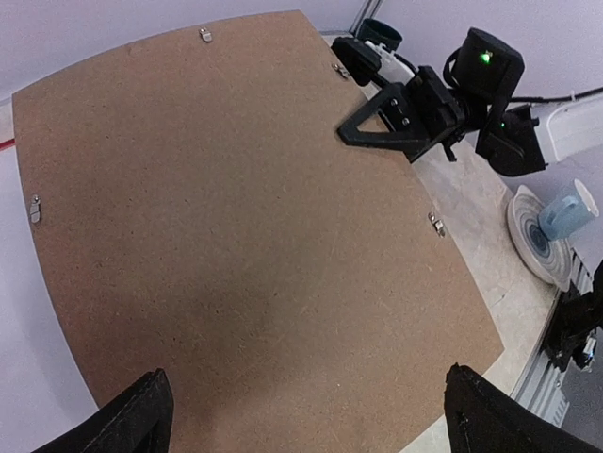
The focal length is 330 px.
Say the depth of the plate located at (528,237). (Unit: centimetres) Tell me briefly. (Use "missing" if it's out of view.)
Answer: Somewhere near 49.7 centimetres.
How far off is the spot at (325,293) from the spot at (330,368), in centimetres? Tell me briefly.
Answer: roughly 5.0 centimetres
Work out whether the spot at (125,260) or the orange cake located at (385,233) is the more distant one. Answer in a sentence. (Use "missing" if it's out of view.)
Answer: missing
which one is more distant the pale blue cup or the spot at (430,121)
Tell me briefly. (Use "missing" if it's out of view.)
Answer: Looks like the pale blue cup.
